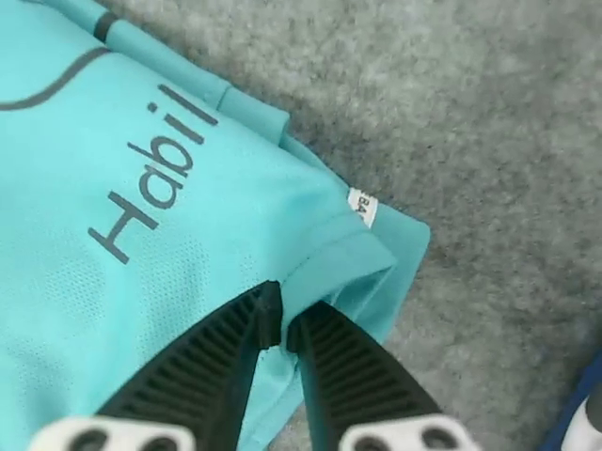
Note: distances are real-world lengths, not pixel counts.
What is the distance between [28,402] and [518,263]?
173mm

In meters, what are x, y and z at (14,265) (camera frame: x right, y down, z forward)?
(-0.089, 0.012, 0.127)

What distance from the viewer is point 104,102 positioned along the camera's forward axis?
11.9cm

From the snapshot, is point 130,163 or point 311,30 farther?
point 311,30

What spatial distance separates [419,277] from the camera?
0.514 ft

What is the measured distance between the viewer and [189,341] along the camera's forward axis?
101mm

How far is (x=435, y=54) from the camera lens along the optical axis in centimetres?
14.1

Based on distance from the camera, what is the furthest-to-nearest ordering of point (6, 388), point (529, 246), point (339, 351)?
point (529, 246)
point (6, 388)
point (339, 351)

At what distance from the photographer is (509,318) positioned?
0.526 ft

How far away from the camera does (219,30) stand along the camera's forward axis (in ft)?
0.45

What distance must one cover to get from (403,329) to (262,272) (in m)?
0.07

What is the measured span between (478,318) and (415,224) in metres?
0.05

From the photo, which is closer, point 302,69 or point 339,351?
point 339,351

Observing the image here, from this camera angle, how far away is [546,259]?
0.16 metres

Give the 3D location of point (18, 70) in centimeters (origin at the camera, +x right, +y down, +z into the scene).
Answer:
(-8.2, -4.3, 11.8)

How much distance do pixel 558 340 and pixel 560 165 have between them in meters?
0.07

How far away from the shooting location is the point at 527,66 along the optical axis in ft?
0.47

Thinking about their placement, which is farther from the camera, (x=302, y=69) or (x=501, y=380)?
(x=501, y=380)

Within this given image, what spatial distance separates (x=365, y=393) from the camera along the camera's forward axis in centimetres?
8.9

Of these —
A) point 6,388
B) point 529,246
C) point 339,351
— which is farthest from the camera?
point 529,246

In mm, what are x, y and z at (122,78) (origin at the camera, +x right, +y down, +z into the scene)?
(-53, -42, 121)

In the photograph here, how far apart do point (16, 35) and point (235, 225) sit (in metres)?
0.08

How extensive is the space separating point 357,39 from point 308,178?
0.06m
